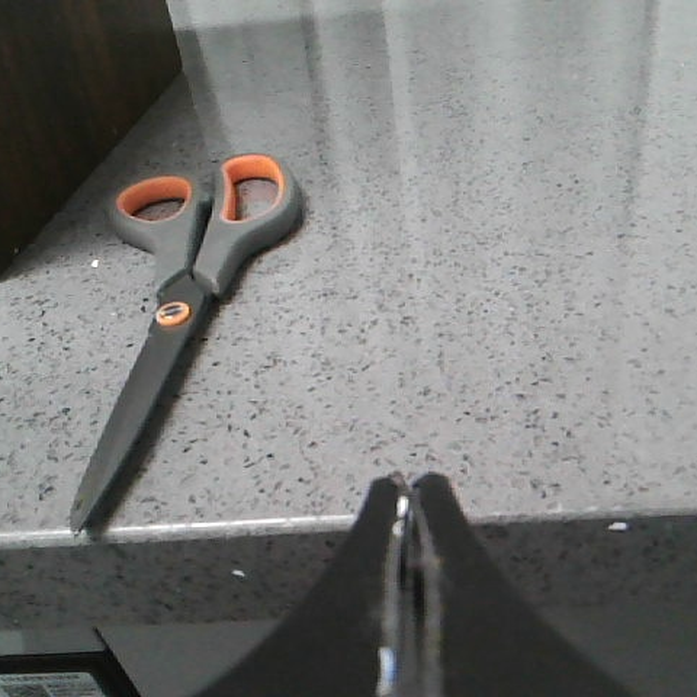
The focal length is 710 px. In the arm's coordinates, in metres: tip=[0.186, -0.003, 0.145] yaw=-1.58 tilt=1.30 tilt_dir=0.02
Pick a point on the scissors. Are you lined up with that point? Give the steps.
Scissors: pixel (174, 298)
Where the gripper would land if it went straight down: (439, 658)
Error right in the image ≈ -0.081 m
Error up in the image ≈ 0.125 m
Image right, in the arm's axes = (cos(yaw), sin(yaw)) = (cos(-1.58), sin(-1.58)) = (-0.009, -1.000)
Image up, in the arm's axes = (-sin(yaw), cos(yaw)) = (1.000, -0.009)
Move = error right × image right + error up × image up = -0.081 × (-0.009, -1.000) + 0.125 × (1.000, -0.009) = (0.126, 0.080) m
New position = tip + move = (0.186, -0.003) + (0.126, 0.080) = (0.312, 0.077) m
Length of the move = √(0.126² + 0.080²) = 0.149 m
Lined up (within 0.02 m)? 0.149 ≥ 0.02, so no
